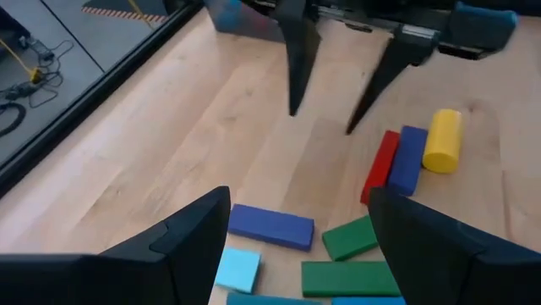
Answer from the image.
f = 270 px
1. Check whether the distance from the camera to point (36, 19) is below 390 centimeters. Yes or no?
yes
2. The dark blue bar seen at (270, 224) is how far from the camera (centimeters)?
approx. 23.9 centimeters
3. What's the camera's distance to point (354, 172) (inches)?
approx. 10.9 inches
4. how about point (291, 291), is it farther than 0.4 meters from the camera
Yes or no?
no
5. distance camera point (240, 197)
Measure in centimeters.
approx. 27.3 centimeters
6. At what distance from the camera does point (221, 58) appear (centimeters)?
approx. 42.4 centimeters
